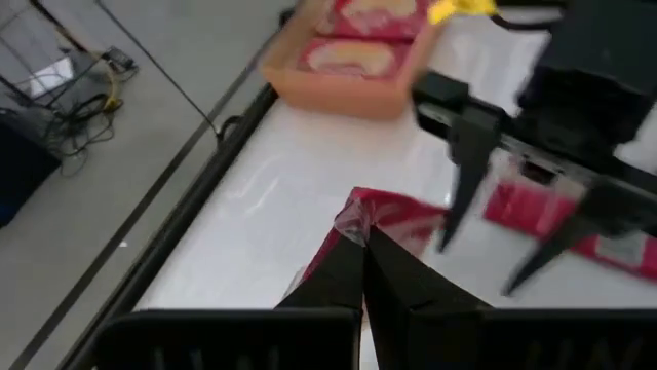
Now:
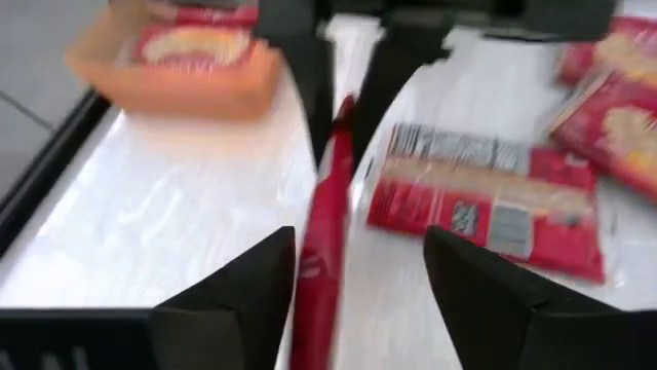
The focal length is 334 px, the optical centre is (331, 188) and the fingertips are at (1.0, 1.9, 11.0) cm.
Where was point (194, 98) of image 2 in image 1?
[348, 100]
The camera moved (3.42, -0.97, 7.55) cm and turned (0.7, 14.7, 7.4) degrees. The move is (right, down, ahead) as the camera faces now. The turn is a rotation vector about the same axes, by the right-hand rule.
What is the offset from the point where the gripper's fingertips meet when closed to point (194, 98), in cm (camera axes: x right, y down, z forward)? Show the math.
Same point in image 1: (348, 100)
Lens distortion: small
Corrected for the turn = (348, 100) rotated by (-0.7, -14.7, -7.4) degrees = (250, 106)
Disparity in x = 250 - 194 = 56 px
Pixels from centre = 250 - 331 = -81 px
Depth = (focal length * move right - pixels from centre * move ahead) / disparity = (334 * 3.42 - (-81) * 7.55) / 56 = (1142.28 - (-611.55)) / 56 = 1753.83 / 56 = 31.3 cm
Right of the camera = (x - centre x) * depth / focal length = (194 - 331) * 31.3 / 334 = -12.8 cm
Down from the camera = (y - centre y) * depth / focal length = (98 - 188) * 31.3 / 334 = -8.4 cm
From the fingertips = (right, down, depth) - fingertips = (-12.8, -8.4, 31.3) - (1.0, 1.9, 11.0) = (-13.8, -10.3, 20.3) cm
Would the fingertips close on that exact spot? no
